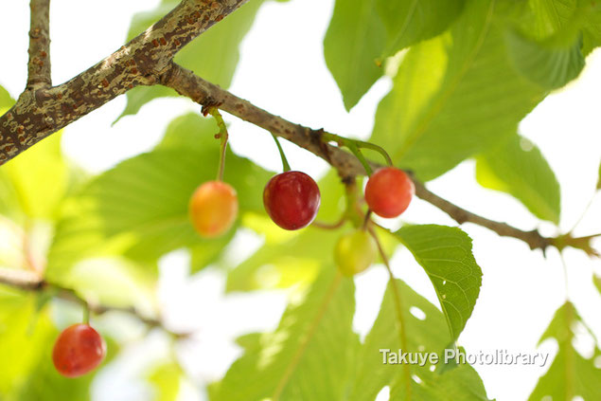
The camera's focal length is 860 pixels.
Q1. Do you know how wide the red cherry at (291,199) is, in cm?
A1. 1.5 centimetres

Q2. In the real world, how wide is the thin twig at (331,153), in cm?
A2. 0.6 centimetres

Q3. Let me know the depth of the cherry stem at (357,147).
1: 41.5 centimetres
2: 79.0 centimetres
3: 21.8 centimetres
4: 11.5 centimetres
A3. 3: 21.8 centimetres

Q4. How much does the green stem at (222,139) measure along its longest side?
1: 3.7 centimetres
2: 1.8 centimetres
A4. 2: 1.8 centimetres

